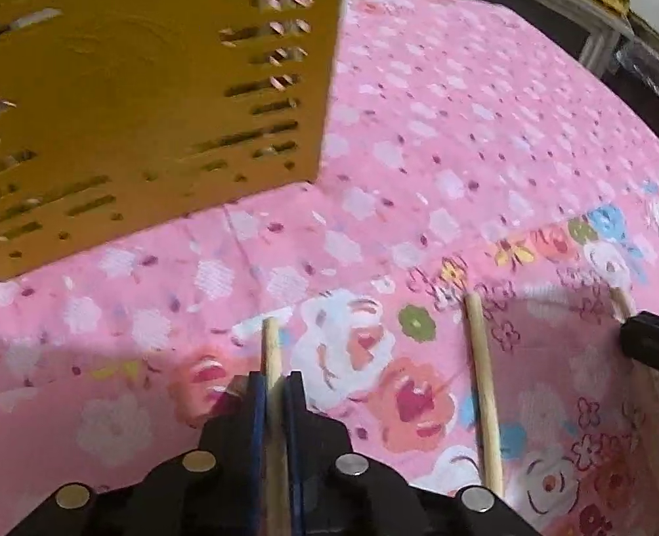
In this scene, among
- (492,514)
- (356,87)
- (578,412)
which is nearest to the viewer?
(492,514)

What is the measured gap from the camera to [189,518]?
0.058 metres

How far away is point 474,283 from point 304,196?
3.21 inches

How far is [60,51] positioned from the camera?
3.13 inches

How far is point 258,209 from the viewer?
16.6 centimetres

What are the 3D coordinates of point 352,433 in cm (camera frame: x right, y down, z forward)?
(0.9, 5.3, 12.2)

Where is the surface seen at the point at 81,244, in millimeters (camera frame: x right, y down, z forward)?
(-97, -10, 138)

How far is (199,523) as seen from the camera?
0.189 feet

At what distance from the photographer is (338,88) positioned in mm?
224

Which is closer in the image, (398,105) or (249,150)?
(249,150)

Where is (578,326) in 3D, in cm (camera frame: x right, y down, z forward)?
(11.7, 2.5, 16.2)

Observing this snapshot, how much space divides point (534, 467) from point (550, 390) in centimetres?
3.3

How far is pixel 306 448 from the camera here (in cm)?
7.9

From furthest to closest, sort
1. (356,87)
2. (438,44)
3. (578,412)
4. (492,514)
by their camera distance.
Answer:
(438,44) > (356,87) > (578,412) > (492,514)

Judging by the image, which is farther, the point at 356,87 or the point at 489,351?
the point at 356,87

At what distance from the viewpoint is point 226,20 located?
101mm

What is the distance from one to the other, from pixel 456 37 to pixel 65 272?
1.171 feet

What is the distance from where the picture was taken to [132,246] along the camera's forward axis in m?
0.146

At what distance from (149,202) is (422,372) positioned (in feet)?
0.389

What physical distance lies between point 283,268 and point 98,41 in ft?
0.334

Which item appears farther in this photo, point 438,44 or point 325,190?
point 438,44

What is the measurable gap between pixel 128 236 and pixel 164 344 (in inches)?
2.00

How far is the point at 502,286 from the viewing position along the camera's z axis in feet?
0.543
